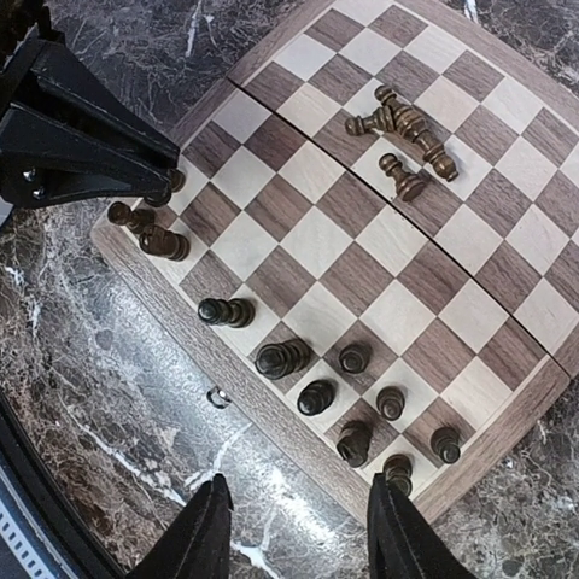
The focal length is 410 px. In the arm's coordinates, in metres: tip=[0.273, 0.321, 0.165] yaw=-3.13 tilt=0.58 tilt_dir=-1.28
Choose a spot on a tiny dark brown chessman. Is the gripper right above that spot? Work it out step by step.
Tiny dark brown chessman: pixel (159, 241)
Spot straight below the gripper: (340, 410)
Gap right in the picture ≈ -0.094 m
Gap up in the picture ≈ 0.091 m
Picture right, in the arm's axes = (cos(yaw), sin(yaw)) = (cos(-3.13), sin(-3.13)) = (-1.000, -0.012)
Picture up, in the arm's axes = (-sin(yaw), cos(yaw)) = (0.012, -1.000)
Move = gap right * picture right + gap up * picture up = -0.094 * (-1.000, -0.012) + 0.091 * (0.012, -1.000) = (0.095, -0.090) m
New position = tip + move = (0.273, 0.321) + (0.095, -0.090) = (0.368, 0.231) m
Length of the move = sqrt(0.095^2 + (-0.090)^2) = 0.131 m
Lined up (within 0.02 m)? 0.131 >= 0.02, so no
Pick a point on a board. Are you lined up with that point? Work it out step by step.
Board: pixel (475, 286)
Spot straight below the gripper: (340, 410)
Gap right in the picture ≈ 0.075 m
Gap up in the picture ≈ 0.066 m
Picture right, in the arm's axes = (cos(yaw), sin(yaw)) = (cos(-3.13), sin(-3.13)) = (-1.000, -0.012)
Picture up, in the arm's axes = (-sin(yaw), cos(yaw)) = (0.012, -1.000)
Move = gap right * picture right + gap up * picture up = 0.075 * (-1.000, -0.012) + 0.066 * (0.012, -1.000) = (-0.074, -0.067) m
New position = tip + move = (0.273, 0.321) + (-0.074, -0.067) = (0.199, 0.254) m
Length of the move = sqrt((-0.074)^2 + (-0.067)^2) = 0.100 m
Lined up (within 0.02 m)? 0.100 >= 0.02, so no
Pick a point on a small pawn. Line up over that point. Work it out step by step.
Small pawn: pixel (409, 186)
Spot straight below the gripper: (340, 410)
Gap right in the picture ≈ 0.039 m
Gap up in the picture ≈ 0.120 m
Picture right, in the arm's axes = (cos(yaw), sin(yaw)) = (cos(-3.13), sin(-3.13)) = (-1.000, -0.012)
Picture up, in the arm's axes = (-sin(yaw), cos(yaw)) = (0.012, -1.000)
Move = gap right * picture right + gap up * picture up = 0.039 * (-1.000, -0.012) + 0.120 * (0.012, -1.000) = (-0.038, -0.120) m
New position = tip + move = (0.273, 0.321) + (-0.038, -0.120) = (0.235, 0.201) m
Length of the move = sqrt((-0.038)^2 + (-0.120)^2) = 0.126 m
Lined up before moving (within 0.02 m)? 0.126 >= 0.02, so no
